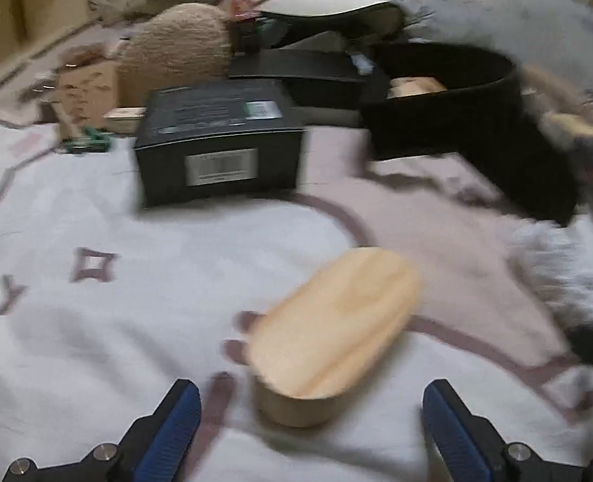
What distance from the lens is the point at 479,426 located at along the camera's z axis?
73 millimetres

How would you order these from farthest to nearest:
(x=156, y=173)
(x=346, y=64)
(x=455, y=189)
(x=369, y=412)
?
(x=346, y=64), (x=455, y=189), (x=156, y=173), (x=369, y=412)

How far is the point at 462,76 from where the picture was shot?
0.875 feet

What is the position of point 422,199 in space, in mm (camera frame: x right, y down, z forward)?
(81, -29, 204)

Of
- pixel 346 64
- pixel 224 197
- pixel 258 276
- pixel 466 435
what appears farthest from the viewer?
pixel 346 64

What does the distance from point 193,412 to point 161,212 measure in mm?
123

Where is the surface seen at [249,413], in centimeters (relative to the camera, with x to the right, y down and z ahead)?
(-1.7, 5.9, 10.3)

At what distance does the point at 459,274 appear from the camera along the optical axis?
163 millimetres

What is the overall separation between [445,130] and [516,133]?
6.9 cm

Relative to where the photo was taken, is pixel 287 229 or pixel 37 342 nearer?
pixel 37 342

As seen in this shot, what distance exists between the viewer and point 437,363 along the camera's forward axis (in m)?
0.13

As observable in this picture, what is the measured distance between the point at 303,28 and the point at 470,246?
319 mm

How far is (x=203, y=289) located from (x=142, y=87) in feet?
0.79

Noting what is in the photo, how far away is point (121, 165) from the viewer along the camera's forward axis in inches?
8.85

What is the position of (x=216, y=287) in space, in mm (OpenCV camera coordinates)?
(-36, 20, 145)

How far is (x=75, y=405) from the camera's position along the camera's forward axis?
94mm

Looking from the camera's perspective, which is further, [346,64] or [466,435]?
[346,64]

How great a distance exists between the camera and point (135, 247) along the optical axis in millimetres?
161

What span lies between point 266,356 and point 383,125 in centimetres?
15.8

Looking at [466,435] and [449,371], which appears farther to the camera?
[449,371]

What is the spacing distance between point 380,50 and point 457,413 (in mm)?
337

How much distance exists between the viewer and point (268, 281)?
0.15 meters

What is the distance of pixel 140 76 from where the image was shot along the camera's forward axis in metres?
0.27
